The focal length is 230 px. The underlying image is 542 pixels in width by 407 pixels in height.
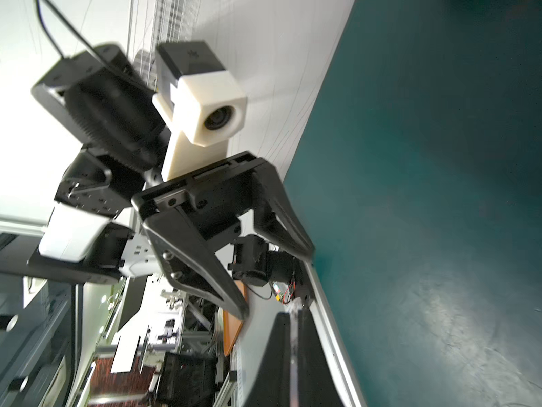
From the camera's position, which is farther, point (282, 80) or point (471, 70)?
point (282, 80)

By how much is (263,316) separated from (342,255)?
0.321m

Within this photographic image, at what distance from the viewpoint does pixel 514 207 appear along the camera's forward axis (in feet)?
0.618

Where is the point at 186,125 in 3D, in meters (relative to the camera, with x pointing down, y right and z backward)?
(-0.040, -0.046, -0.126)

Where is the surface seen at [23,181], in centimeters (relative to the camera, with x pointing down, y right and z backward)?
(-5.6, -66.4, -64.2)

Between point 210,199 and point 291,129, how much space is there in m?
0.527

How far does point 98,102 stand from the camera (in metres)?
0.176

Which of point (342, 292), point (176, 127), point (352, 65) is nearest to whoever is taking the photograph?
point (176, 127)

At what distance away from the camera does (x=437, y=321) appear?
0.223 m

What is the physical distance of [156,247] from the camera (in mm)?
159

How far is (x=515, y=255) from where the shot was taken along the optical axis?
0.596 feet

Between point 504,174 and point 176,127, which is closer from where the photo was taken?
point 176,127

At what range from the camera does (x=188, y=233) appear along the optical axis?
0.151m

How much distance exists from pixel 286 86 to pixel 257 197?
0.494m

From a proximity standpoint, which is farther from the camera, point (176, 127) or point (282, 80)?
point (282, 80)

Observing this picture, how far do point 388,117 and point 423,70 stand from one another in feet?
0.226

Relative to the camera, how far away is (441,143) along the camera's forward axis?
10.26 inches

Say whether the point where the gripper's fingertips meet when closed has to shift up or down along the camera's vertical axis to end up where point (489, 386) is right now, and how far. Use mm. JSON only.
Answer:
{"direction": "down", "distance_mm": 89}

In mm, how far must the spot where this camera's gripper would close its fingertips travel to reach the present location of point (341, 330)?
290

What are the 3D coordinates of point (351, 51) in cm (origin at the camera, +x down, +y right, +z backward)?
(-31.7, 18.1, -49.6)

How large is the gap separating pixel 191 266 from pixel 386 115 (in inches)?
13.98

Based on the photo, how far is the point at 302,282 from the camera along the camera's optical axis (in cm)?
44.9

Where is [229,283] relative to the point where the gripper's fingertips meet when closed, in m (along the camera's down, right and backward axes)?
(-0.003, -0.035, -0.051)

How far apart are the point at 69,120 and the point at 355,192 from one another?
0.360 m

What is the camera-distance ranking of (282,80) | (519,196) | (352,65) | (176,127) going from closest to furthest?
(176,127)
(519,196)
(352,65)
(282,80)

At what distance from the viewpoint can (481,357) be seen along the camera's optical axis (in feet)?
0.613

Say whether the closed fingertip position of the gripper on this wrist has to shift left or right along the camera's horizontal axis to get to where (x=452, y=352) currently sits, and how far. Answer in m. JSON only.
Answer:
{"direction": "right", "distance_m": 0.160}
